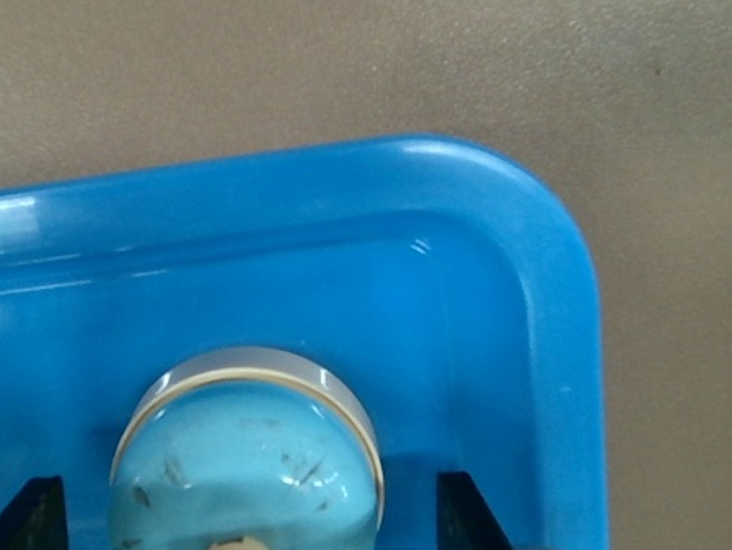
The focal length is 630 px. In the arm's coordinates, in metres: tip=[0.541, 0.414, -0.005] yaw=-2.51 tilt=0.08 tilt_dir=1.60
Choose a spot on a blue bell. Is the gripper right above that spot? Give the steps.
Blue bell: at (246, 488)
Where the gripper would land: (250, 485)
Error right in the picture ≈ 0.003 m
Error up in the picture ≈ 0.021 m
Picture right, in the arm's axes = (cos(yaw), sin(yaw)) = (cos(-2.51), sin(-2.51)) = (-0.807, -0.590)
Picture up, in the arm's axes = (-sin(yaw), cos(yaw)) = (0.590, -0.807)
Move = error right × picture right + error up × picture up = 0.003 × (-0.807, -0.590) + 0.021 × (0.590, -0.807) = (0.010, -0.019) m
Target = tip + move = (0.541, 0.414) + (0.010, -0.019) = (0.551, 0.395) m
Distance to move = √(0.010² + (-0.019)²) = 0.021 m
Lined up (within 0.02 m)? 0.021 ≥ 0.02, so no
